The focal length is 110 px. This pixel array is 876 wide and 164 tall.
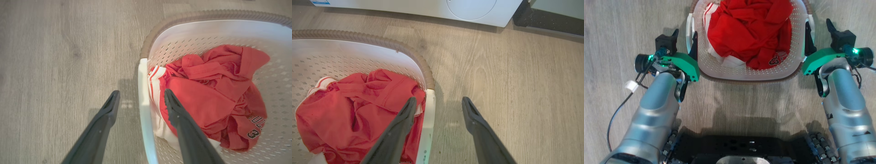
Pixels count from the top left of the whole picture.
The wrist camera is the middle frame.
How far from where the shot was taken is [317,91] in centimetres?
22.4

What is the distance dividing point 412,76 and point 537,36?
400mm

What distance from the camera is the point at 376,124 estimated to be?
193 mm

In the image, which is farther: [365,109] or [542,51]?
[542,51]

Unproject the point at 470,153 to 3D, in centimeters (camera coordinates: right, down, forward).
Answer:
(7.3, 15.7, 24.1)

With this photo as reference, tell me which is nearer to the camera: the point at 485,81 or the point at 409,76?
the point at 409,76

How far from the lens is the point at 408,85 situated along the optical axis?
7.33 inches

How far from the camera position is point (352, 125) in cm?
19.8

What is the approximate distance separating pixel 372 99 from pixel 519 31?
43.4 cm

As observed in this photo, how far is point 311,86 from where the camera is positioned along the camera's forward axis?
8.65 inches

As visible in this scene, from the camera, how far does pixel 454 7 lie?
274 millimetres

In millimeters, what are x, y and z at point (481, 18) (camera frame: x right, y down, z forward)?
(116, -165, 288)

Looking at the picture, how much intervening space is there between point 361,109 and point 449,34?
11.55 inches

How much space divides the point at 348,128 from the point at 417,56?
0.178 m

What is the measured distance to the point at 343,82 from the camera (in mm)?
227

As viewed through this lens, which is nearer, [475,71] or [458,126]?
[458,126]

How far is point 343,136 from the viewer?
18.8 cm
